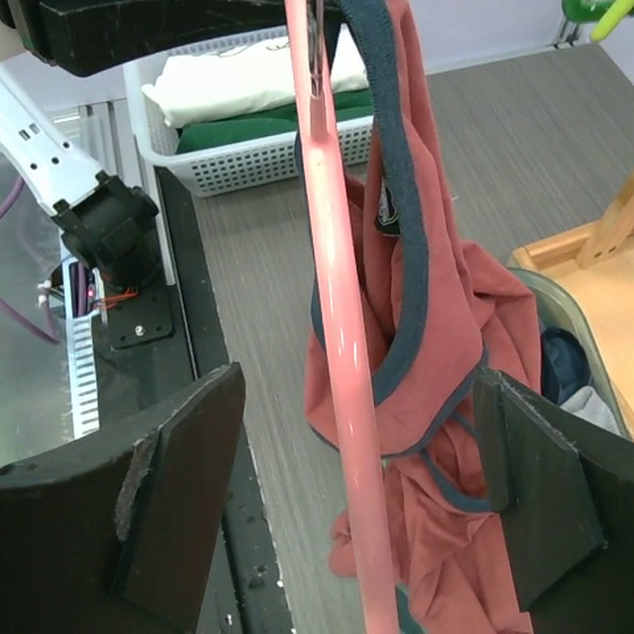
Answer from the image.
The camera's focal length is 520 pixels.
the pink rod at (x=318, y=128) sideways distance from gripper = 0.013 m left
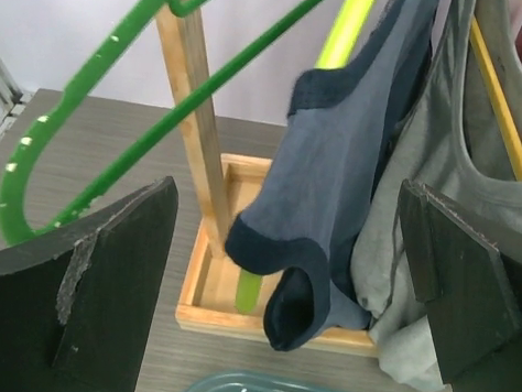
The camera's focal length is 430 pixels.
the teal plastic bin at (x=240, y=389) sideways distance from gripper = 0.054 m left
